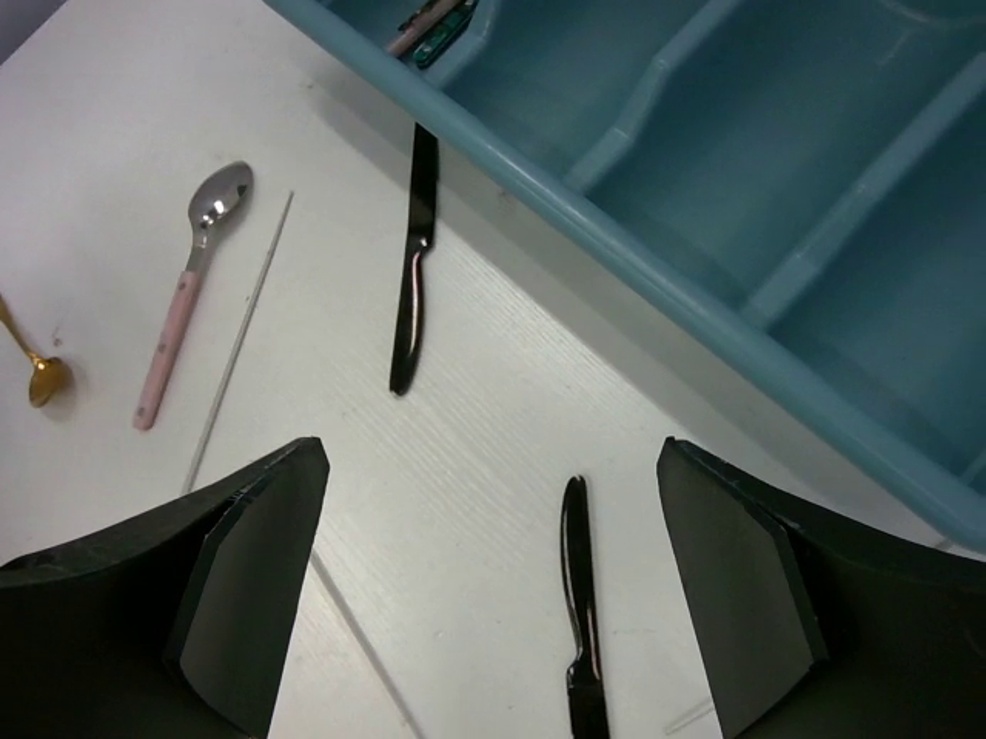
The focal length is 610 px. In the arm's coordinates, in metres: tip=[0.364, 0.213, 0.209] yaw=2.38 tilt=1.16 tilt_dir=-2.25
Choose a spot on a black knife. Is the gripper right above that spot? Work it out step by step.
Black knife: pixel (587, 696)
Where the gripper would land: (565, 507)
Offset right in the picture ≈ 0.008 m
Offset up in the picture ≈ -0.096 m
Picture right, in the arm's axes = (cos(yaw), sin(yaw)) = (cos(2.38), sin(2.38)) = (-0.724, 0.690)
Picture up, in the arm's axes = (-sin(yaw), cos(yaw)) = (-0.690, -0.724)
Move = offset right × picture right + offset up × picture up = 0.008 × (-0.724, 0.690) + (-0.096) × (-0.690, -0.724) = (0.060, 0.075) m
Goal = tip + move = (0.364, 0.213) + (0.060, 0.075) = (0.424, 0.288) m
Length of the move = √(0.060² + 0.075²) = 0.096 m
Lined up (within 0.02 m)? 0.096 ≥ 0.02, so no
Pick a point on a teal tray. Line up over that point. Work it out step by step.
Teal tray: pixel (768, 162)
Where the gripper would land: (565, 507)
Offset right in the picture ≈ 0.128 m
Offset up in the picture ≈ 0.191 m
Picture right, in the arm's axes = (cos(yaw), sin(yaw)) = (cos(2.38), sin(2.38)) = (-0.724, 0.690)
Picture up, in the arm's axes = (-sin(yaw), cos(yaw)) = (-0.690, -0.724)
Move = offset right × picture right + offset up × picture up = 0.128 × (-0.724, 0.690) + 0.191 × (-0.690, -0.724) = (-0.224, -0.050) m
Goal = tip + move = (0.364, 0.213) + (-0.224, -0.050) = (0.140, 0.163) m
Length of the move = √((-0.224)² + (-0.050)²) = 0.230 m
Lined up before the move (within 0.02 m)? 0.230 ≥ 0.02, so no
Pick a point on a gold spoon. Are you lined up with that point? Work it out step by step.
Gold spoon: pixel (53, 376)
Where the gripper would land: (565, 507)
Offset right in the picture ≈ -0.363 m
Offset up in the picture ≈ 0.098 m
Picture right, in the arm's axes = (cos(yaw), sin(yaw)) = (cos(2.38), sin(2.38)) = (-0.724, 0.690)
Picture up, in the arm's axes = (-sin(yaw), cos(yaw)) = (-0.690, -0.724)
Move = offset right × picture right + offset up × picture up = -0.363 × (-0.724, 0.690) + 0.098 × (-0.690, -0.724) = (0.195, -0.321) m
Goal = tip + move = (0.364, 0.213) + (0.195, -0.321) = (0.559, -0.108) m
Length of the move = √(0.195² + (-0.321)²) = 0.376 m
Lined up (within 0.02 m)? 0.376 ≥ 0.02, so no
